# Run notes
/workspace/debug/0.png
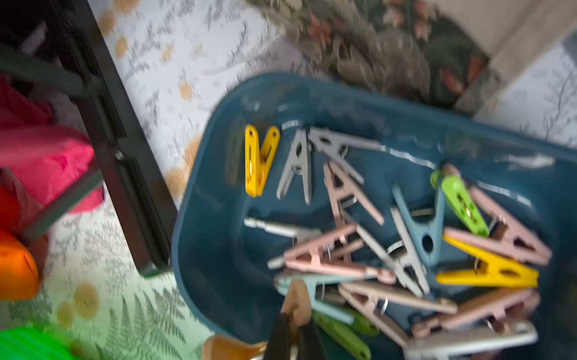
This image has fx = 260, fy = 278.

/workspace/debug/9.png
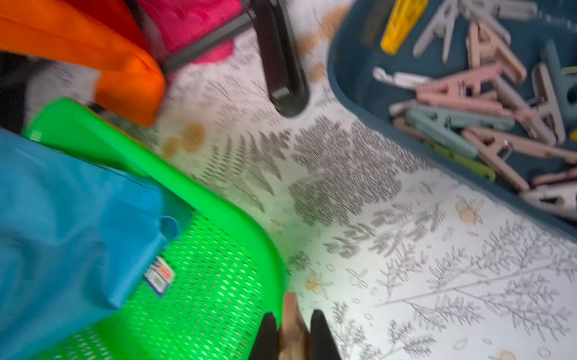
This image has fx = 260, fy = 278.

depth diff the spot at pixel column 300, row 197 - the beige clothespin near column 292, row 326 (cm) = 18.0
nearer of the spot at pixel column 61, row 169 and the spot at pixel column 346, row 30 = spot at pixel column 346, row 30
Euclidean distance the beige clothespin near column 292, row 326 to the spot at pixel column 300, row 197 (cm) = 18.2
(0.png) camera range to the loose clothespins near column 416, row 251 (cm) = 17.6
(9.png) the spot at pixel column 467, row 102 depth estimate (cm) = 19.3
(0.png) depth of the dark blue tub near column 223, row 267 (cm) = 21.2
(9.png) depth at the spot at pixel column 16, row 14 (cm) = 21.5
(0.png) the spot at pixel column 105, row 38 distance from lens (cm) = 30.0
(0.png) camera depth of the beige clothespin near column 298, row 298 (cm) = 9.0
